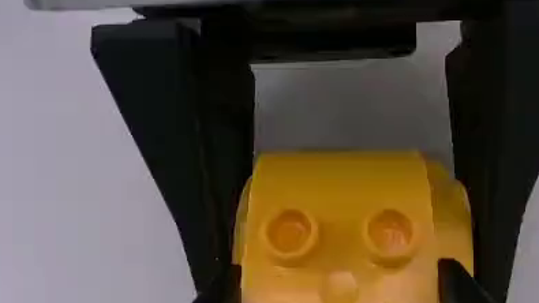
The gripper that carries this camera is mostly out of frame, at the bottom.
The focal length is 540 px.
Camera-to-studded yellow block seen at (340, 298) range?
8.6 cm

